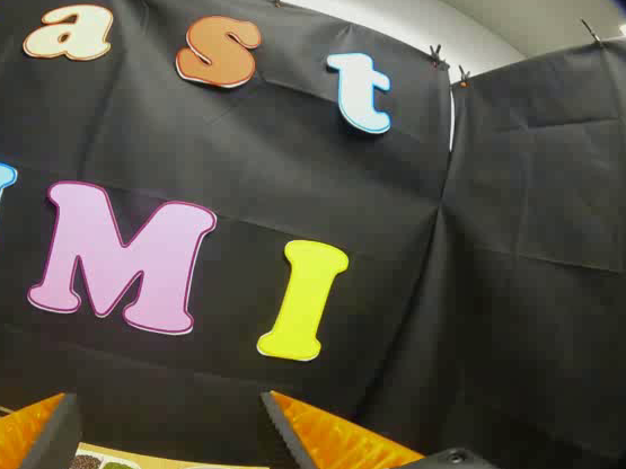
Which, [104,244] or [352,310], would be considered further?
[352,310]

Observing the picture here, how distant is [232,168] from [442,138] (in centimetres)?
62.3

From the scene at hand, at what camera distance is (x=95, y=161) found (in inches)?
25.30

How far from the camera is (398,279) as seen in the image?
2.959ft

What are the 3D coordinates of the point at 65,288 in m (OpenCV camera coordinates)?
(-0.475, 0.123, 0.599)

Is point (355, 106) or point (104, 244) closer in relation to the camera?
point (104, 244)

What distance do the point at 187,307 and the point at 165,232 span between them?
0.589 feet

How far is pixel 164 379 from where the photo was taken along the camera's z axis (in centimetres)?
66.6

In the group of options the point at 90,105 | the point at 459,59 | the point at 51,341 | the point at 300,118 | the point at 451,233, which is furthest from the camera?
the point at 459,59

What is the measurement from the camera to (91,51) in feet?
2.145

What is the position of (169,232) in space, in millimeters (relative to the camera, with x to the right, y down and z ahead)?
(-280, -5, 691)

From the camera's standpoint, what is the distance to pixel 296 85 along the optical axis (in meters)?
0.825

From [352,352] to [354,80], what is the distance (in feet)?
2.491

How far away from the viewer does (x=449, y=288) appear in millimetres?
889

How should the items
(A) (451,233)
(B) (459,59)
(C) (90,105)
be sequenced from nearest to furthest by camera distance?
(C) (90,105)
(A) (451,233)
(B) (459,59)

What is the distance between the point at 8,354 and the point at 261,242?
2.023 ft

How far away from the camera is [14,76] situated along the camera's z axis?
0.570 metres

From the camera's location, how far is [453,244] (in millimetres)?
911

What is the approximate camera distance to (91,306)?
61.9cm

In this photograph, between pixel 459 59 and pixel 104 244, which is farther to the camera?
pixel 459 59

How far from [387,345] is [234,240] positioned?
490mm

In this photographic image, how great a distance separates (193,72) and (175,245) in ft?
1.494

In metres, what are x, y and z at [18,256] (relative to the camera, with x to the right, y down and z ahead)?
(-0.576, 0.048, 0.564)
